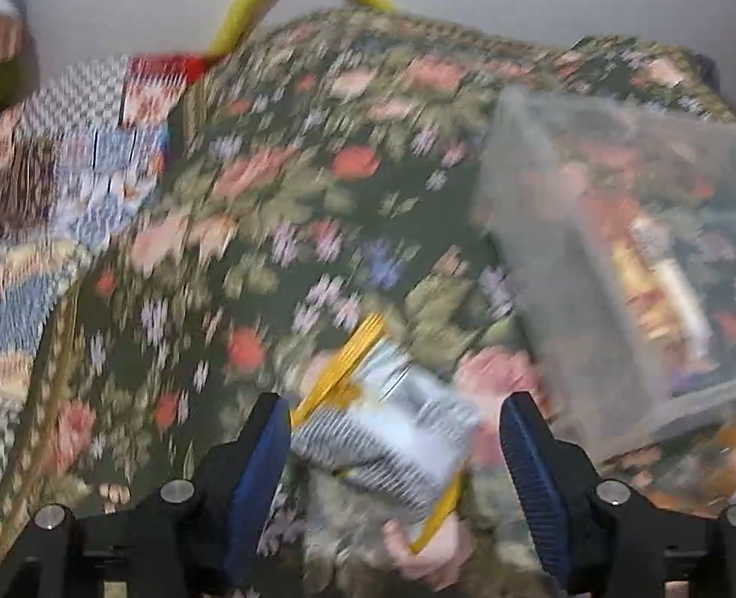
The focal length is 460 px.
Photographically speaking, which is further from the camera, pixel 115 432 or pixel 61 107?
pixel 61 107

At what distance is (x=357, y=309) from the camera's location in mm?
214

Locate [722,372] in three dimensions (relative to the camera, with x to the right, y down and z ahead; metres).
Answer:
(0.185, 0.040, 0.187)

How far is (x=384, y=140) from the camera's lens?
0.947 ft

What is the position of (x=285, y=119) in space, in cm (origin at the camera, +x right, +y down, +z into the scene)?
(-6.7, -14.2, 34.4)

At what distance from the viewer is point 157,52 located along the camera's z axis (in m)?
1.141

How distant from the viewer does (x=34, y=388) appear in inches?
11.01

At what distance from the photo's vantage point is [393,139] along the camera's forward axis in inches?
11.39

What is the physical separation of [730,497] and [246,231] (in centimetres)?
26.6

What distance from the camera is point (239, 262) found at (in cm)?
23.0

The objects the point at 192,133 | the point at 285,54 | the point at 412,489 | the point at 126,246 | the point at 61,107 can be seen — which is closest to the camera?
the point at 412,489

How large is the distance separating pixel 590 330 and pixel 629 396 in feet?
0.098

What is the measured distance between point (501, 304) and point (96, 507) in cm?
23.2

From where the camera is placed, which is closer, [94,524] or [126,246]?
[94,524]

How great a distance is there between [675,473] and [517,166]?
0.517 ft

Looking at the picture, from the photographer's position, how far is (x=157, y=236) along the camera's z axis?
27.5 cm

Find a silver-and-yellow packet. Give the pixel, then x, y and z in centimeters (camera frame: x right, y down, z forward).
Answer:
(390,438), at (0.7, 5.0, 16.0)

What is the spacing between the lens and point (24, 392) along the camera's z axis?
1.166ft
